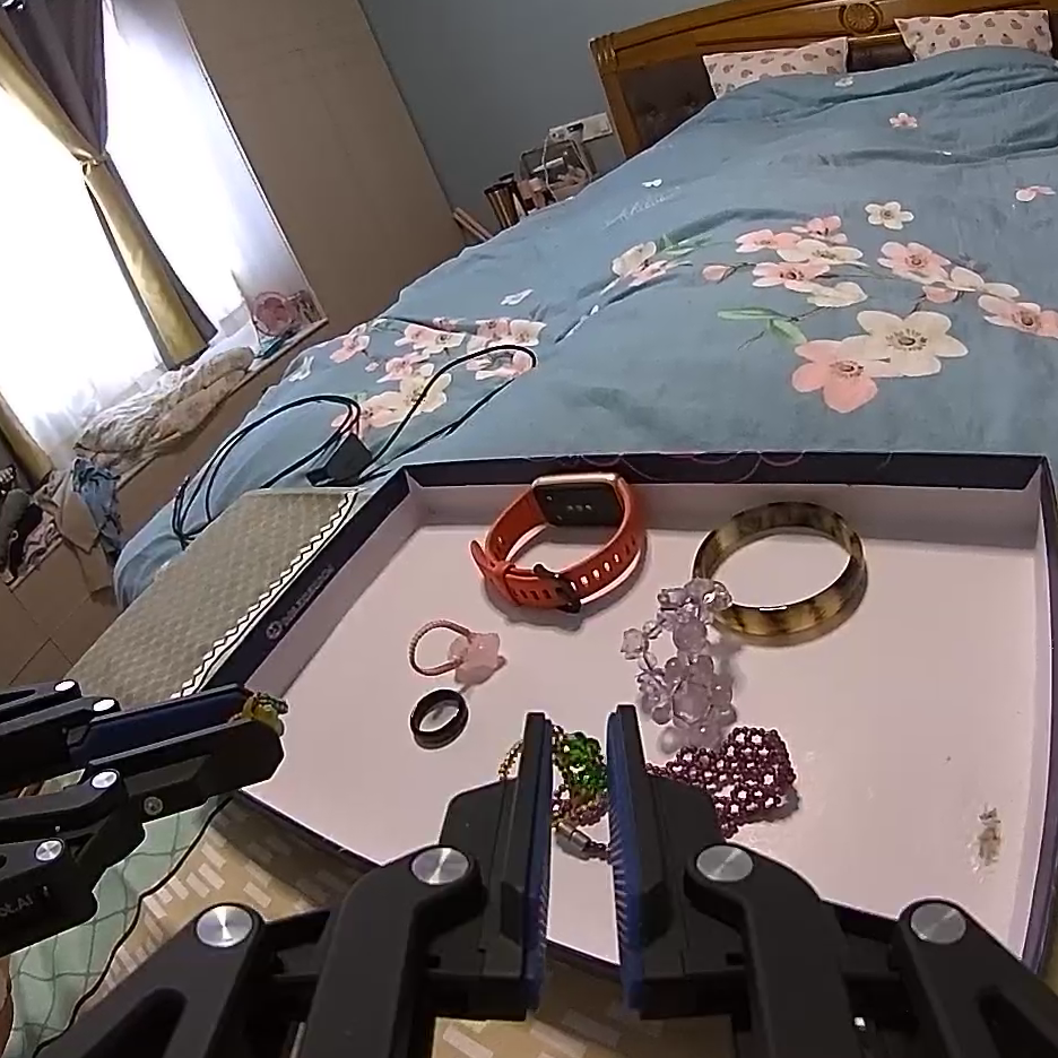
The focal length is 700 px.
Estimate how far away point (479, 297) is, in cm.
109.7
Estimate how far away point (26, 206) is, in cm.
160.9
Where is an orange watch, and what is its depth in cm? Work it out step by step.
Pixel: (560, 497)
Endpoints: (505, 599), (625, 484)
Apparent size = sqrt((625 - 505)^2 + (599 - 484)^2) = 166 px
Actual size: about 6.8 cm
Distance from the camera = focal length * actual size / apparent size = 700 * 6.8 / 166 = 28.7 cm
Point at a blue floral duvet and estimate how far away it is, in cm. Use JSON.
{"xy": [962, 248], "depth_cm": 61.7}
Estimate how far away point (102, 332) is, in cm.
197.9
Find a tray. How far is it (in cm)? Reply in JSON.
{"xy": [930, 707], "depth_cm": 18.1}
